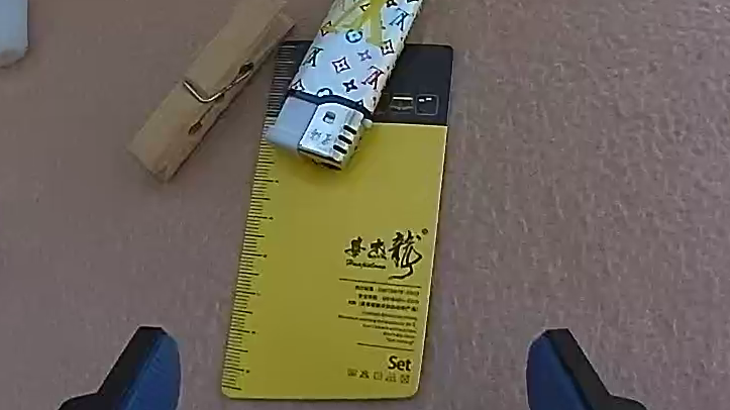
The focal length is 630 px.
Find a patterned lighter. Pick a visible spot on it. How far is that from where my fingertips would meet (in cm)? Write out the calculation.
Where the fingertips would meet: at (355, 347), depth ~ 12.9 cm
Patterned lighter: at (372, 24), depth ~ 16.0 cm
Ahead = object depth - fingertip depth = 16.0 - 12.9 = 3.1 cm
Right of the fingertips ~ 0.5 cm
Down from the fingertips ~ -7.6 cm
Total distance = sqrt(ahead**2 + right**2 + down**2) = sqrt(3.1**2 + 0.5**2 + (-7.6)**2) = 8.2 cm
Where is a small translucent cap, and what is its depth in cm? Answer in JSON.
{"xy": [5, 21], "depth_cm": 19.6}
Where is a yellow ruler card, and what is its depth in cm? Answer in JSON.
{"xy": [338, 272], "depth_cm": 15.3}
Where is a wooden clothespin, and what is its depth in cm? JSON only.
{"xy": [211, 97], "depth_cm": 16.6}
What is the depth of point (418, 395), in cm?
14.1
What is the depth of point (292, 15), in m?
0.179
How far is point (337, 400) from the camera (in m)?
0.145
